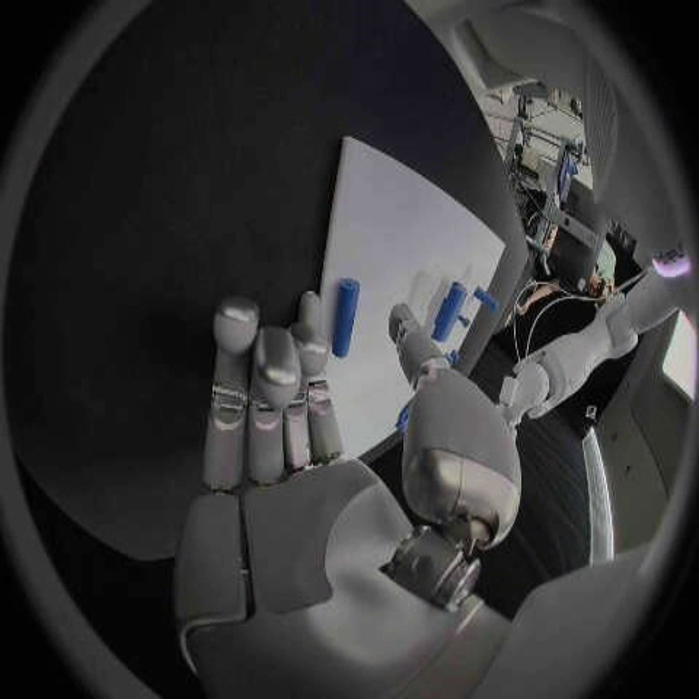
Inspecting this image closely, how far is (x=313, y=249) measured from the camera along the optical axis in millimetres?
126

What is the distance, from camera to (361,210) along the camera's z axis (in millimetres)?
126

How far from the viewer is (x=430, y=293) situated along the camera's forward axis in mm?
224

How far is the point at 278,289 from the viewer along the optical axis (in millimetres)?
127

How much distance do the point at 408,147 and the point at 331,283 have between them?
107 millimetres

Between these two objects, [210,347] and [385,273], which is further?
[385,273]

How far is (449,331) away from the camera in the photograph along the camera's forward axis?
0.23 meters

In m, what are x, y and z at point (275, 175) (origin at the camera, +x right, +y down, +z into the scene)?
(-0.039, -0.077, 0.089)

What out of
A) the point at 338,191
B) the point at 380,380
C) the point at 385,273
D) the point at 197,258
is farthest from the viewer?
the point at 380,380

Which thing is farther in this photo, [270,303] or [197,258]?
[270,303]

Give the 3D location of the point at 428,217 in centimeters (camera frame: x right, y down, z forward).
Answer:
(7.9, -10.0, 16.3)

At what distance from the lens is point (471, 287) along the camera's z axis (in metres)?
0.29

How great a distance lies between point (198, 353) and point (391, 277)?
0.17m

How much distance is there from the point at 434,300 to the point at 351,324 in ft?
0.46

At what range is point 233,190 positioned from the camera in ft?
0.27

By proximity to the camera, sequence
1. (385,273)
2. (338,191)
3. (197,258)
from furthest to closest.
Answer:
1. (385,273)
2. (338,191)
3. (197,258)

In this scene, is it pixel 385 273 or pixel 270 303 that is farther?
pixel 385 273

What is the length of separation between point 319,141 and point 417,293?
6.32 inches

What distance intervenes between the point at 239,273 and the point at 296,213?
0.149ft

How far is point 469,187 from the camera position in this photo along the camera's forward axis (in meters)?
0.17

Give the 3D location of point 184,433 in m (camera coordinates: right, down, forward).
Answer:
(-0.144, 0.060, 0.132)

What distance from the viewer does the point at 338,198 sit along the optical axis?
0.368 feet
